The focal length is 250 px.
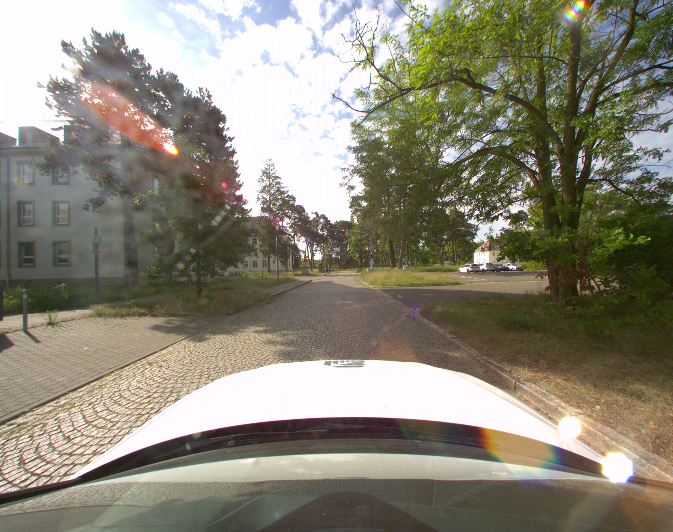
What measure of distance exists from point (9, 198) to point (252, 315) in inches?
1160

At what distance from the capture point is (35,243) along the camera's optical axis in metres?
21.7

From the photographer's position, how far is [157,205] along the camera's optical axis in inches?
421

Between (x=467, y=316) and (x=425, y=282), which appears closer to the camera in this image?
(x=467, y=316)

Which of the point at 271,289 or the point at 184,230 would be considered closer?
the point at 184,230

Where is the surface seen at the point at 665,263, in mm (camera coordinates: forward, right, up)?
(5114, 6593, 16)

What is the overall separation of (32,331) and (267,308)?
6.31 m

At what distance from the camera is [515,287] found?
49.2ft

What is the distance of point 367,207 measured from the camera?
31.3 ft

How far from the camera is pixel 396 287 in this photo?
18.3m

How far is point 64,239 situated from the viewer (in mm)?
21670

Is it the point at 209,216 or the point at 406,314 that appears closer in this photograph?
the point at 406,314

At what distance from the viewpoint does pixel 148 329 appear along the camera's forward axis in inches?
278

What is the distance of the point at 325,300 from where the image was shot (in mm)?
11213

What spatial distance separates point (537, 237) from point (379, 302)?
7354 millimetres

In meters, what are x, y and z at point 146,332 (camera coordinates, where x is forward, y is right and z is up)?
(6.70, -5.17, -1.78)

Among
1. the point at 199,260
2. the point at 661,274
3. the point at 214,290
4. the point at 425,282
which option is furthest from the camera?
the point at 425,282

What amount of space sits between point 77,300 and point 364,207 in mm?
12833

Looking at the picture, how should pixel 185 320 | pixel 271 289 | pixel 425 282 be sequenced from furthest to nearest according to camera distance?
pixel 425 282 → pixel 271 289 → pixel 185 320

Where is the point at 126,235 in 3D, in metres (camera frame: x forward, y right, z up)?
(18.83, -16.03, 2.16)

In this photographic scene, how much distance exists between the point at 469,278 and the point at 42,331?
87.7ft

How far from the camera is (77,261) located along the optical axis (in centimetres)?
2167

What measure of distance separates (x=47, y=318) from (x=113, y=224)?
1835 centimetres
